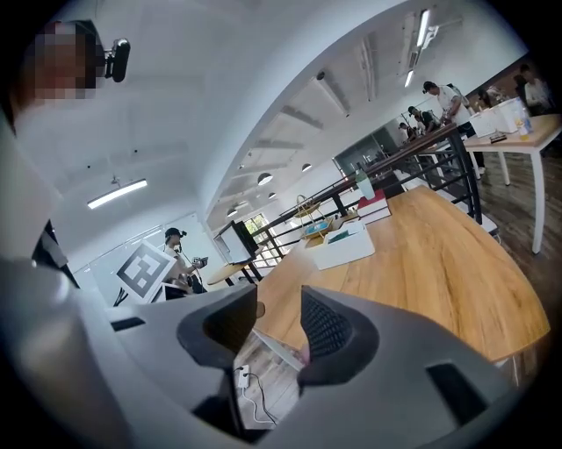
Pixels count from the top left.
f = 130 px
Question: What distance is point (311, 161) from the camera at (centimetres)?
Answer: 577.0 centimetres

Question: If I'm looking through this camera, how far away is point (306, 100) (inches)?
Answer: 122.7 inches

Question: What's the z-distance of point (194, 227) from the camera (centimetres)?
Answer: 324.3 centimetres

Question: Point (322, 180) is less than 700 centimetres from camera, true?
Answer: yes

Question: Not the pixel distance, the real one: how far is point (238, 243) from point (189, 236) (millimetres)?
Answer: 2662 millimetres

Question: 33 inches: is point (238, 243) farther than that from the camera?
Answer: yes

